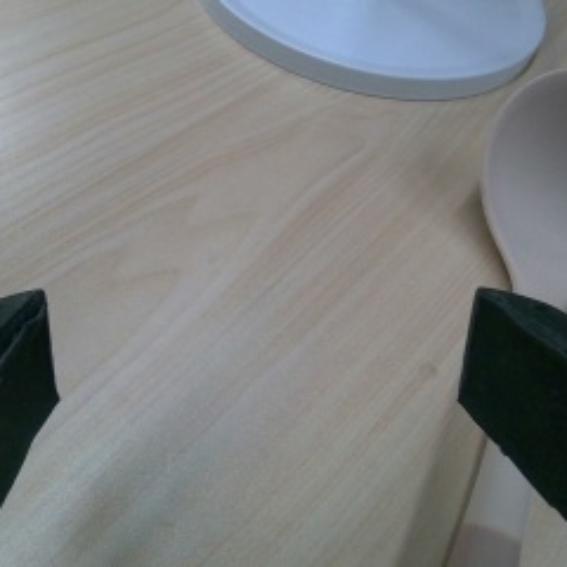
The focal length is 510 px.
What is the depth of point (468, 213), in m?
0.219
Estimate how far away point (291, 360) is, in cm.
17.3
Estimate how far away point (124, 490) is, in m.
0.146
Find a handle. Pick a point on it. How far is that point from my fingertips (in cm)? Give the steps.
Where the fingertips would meet: pixel (251, 317), depth: about 11.4 cm
Handle: pixel (494, 523), depth: about 15.0 cm
Ahead = object depth - fingertip depth = 15.0 - 11.4 = 3.6 cm
Right of the fingertips: about 7.5 cm
Down from the fingertips: about 6.3 cm
Distance = sqrt(ahead^2 + right^2 + down^2) = sqrt(3.6^2 + 7.5^2 + 6.3^2) = 10.4 cm
